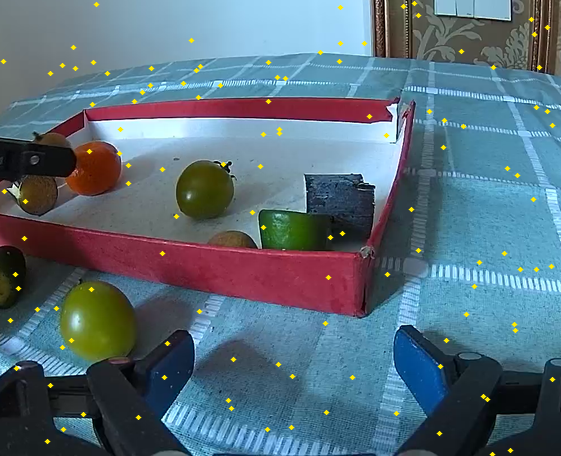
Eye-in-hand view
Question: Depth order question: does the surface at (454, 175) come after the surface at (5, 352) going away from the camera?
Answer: Yes

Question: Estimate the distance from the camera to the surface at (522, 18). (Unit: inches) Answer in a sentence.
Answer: From the lens, the surface at (522, 18) is about 28.0 inches away.

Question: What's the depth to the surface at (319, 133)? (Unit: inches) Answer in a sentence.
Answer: Looking through the camera, the surface at (319, 133) is about 12.9 inches away.

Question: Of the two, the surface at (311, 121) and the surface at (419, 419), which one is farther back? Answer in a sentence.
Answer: Of the surface at (311, 121) and the surface at (419, 419), the one with the larger depth is the surface at (311, 121).

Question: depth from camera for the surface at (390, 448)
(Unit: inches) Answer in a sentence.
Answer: The range from the camera to the surface at (390, 448) is 5.0 inches.

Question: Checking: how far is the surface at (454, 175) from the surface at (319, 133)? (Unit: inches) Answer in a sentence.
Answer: The Euclidean distance from the surface at (454, 175) to the surface at (319, 133) measures 4.4 inches.

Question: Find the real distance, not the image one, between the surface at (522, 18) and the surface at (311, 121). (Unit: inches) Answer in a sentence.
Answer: The estimated distance from the surface at (311, 121) to the surface at (522, 18) is 28.4 inches.

